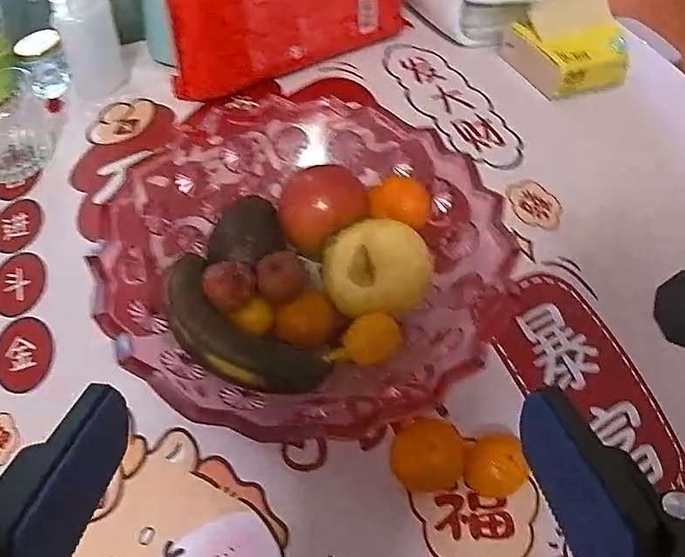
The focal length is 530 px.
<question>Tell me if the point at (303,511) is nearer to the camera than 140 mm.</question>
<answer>No.</answer>
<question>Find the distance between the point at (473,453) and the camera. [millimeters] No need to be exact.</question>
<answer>Around 296 mm.</answer>
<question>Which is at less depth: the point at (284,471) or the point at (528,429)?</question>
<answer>The point at (528,429).</answer>
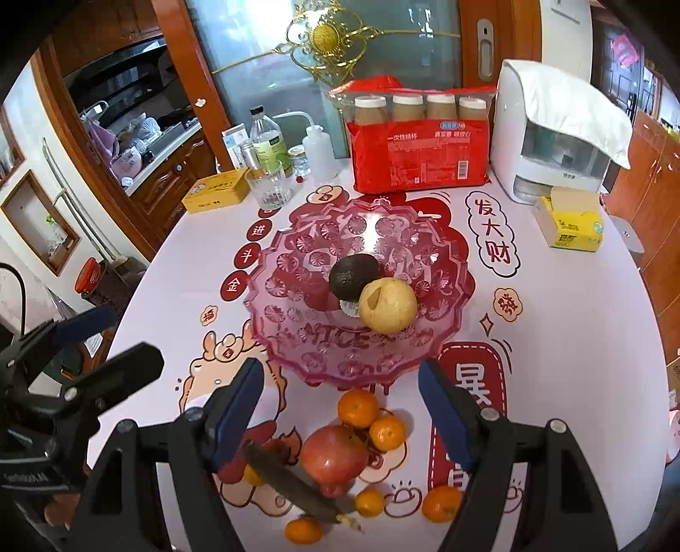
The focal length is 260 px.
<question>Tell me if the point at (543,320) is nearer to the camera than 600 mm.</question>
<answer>Yes.</answer>
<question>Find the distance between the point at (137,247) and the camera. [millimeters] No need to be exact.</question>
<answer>Around 1059 mm.</answer>
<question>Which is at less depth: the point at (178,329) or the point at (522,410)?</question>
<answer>The point at (522,410).</answer>
